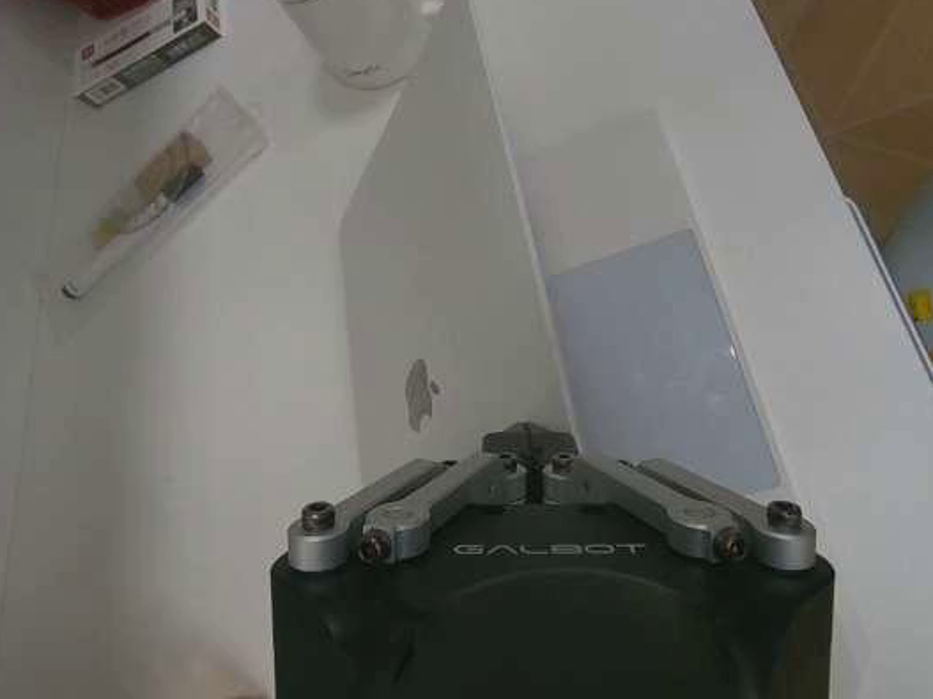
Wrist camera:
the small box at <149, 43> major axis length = 15.1cm.
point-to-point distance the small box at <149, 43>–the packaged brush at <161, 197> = 16.6cm.
